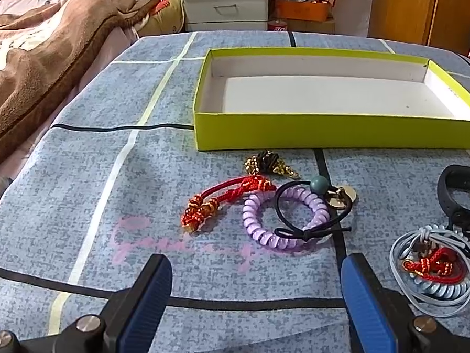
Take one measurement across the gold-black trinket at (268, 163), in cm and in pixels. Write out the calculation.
Actual span ~ 3.3 cm
Edge pixels: (245, 161), (289, 166)
Span in pixels = sqrt((289 - 245)**2 + (166 - 161)**2) = 44 px
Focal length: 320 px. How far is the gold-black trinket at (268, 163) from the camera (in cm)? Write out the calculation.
Depth = focal length * actual span / span in pixels = 320 * 3.3 / 44 = 24.0 cm
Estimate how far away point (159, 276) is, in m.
0.101
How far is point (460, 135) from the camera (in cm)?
24.9
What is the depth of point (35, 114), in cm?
49.8
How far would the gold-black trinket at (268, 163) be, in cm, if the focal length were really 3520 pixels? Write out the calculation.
Depth = focal length * actual span / span in pixels = 3520 * 3.3 / 44 = 264.0 cm
